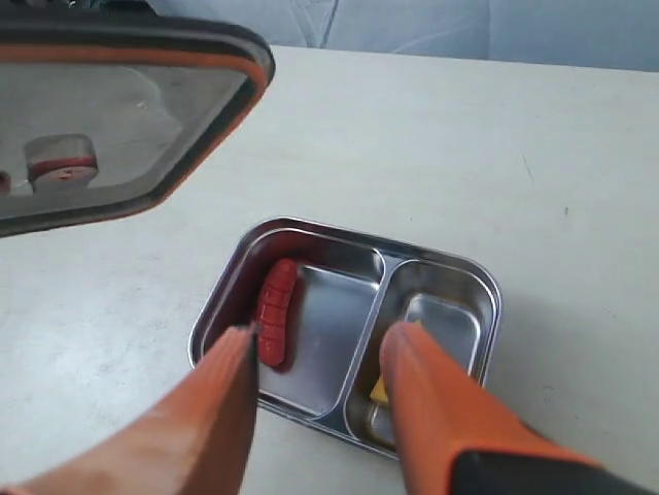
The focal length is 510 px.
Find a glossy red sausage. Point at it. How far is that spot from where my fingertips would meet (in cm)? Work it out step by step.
Where the fingertips would meet: at (325, 361), depth ≈ 12.0 cm
Glossy red sausage: at (278, 288), depth ≈ 44.3 cm
Ahead = object depth − fingertip depth = 44.3 − 12.0 = 32.3 cm
Right of the fingertips ≈ -4.2 cm
Down from the fingertips ≈ 2.2 cm
Straight-line distance = √(ahead² + right² + down²) = √(32.3² + (-4.2)² + 2.2²) = 32.6 cm
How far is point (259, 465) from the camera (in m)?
0.39
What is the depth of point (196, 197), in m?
0.56
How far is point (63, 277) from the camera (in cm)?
54.1
